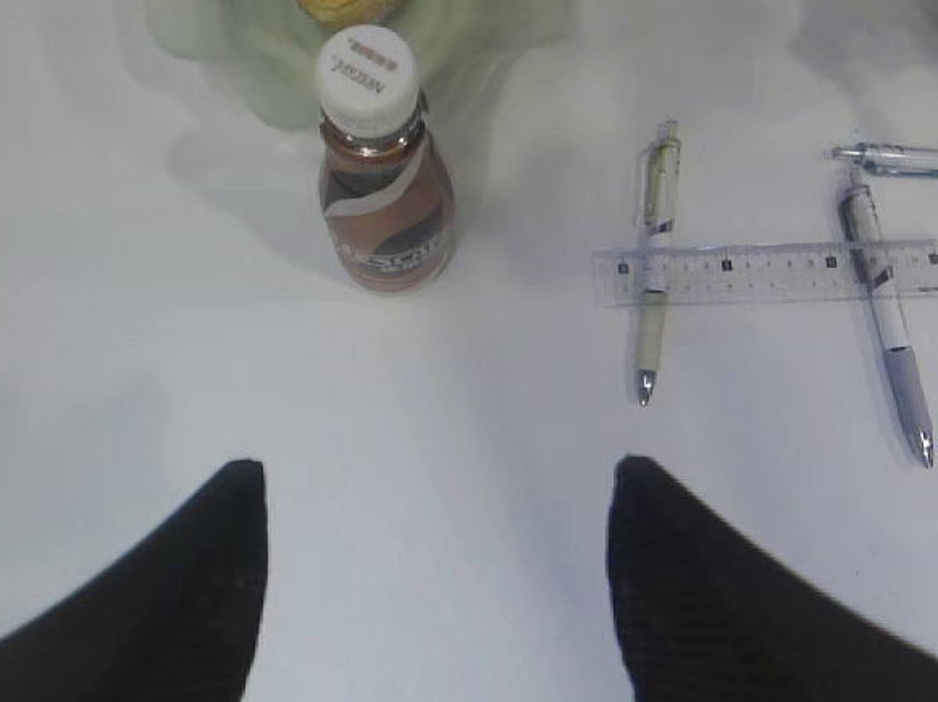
Say how far the tool tip is from the coffee at column 385, row 188. Use metres. No need to be exact. About 0.18 m.
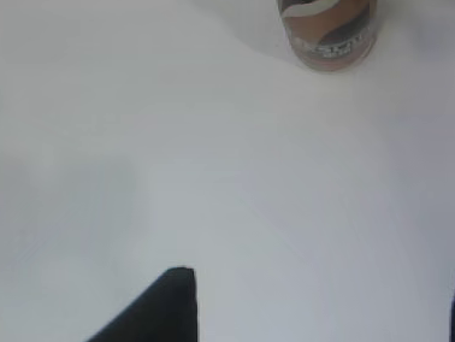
Say how far the tool tip is from the coffee. Use metres. No need to be exact. About 0.21 m.
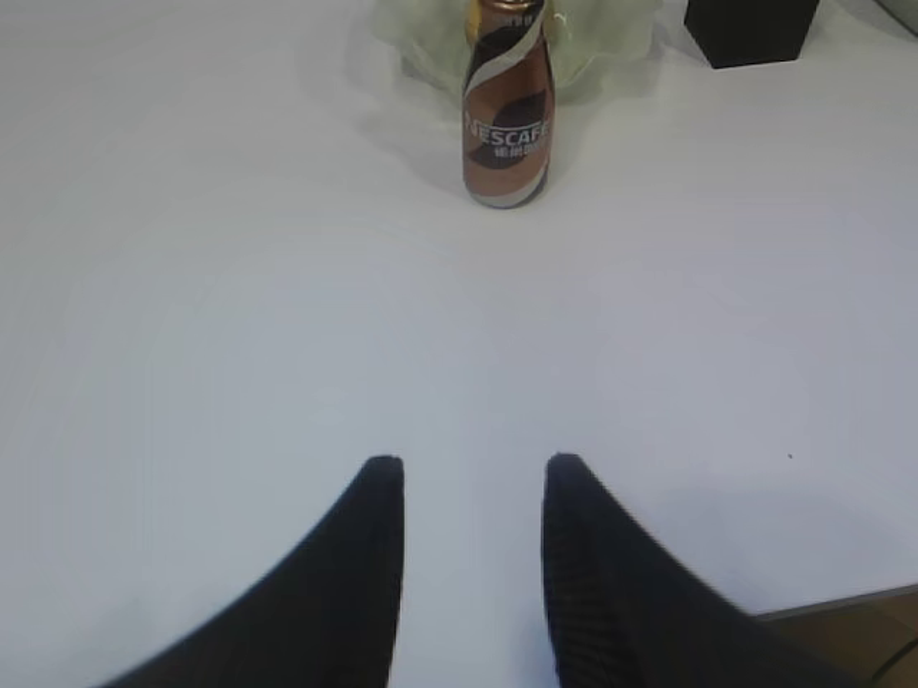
Say how far the tool tip is from the brown plastic coffee bottle at column 505, row 108. Use metres. No need to be exact. About 0.33 m.
